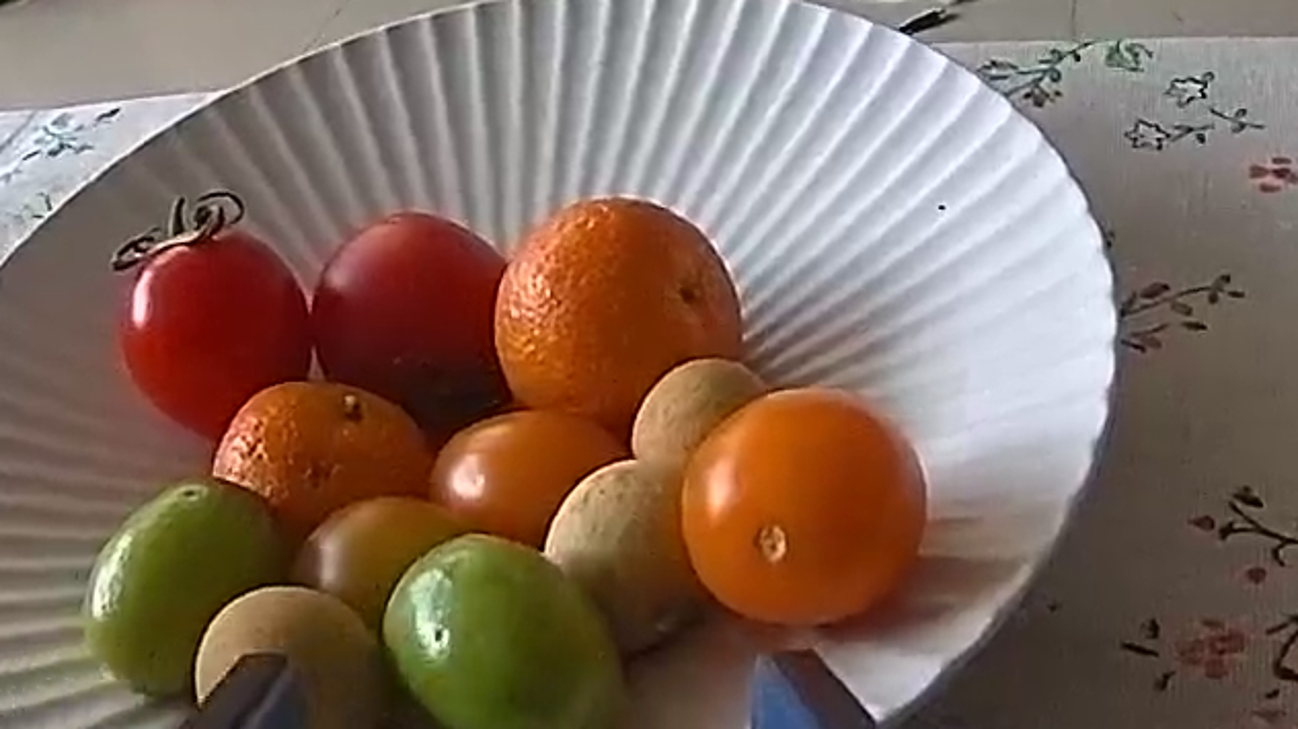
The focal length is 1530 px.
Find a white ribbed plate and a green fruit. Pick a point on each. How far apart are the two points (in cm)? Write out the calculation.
White ribbed plate: pixel (921, 259), depth: about 25.1 cm
Green fruit: pixel (510, 658), depth: about 18.8 cm
Gap in the image plane: about 8.6 cm
Depth gap = 25.1 - 18.8 = 6.3 cm
Total distance = sqrt(gap in the image plane^2 + depth gap^2) = sqrt(8.6^2 + 6.3^2) = 10.7 cm
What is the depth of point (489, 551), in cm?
19.9
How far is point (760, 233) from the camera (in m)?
0.279
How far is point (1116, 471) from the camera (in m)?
0.236
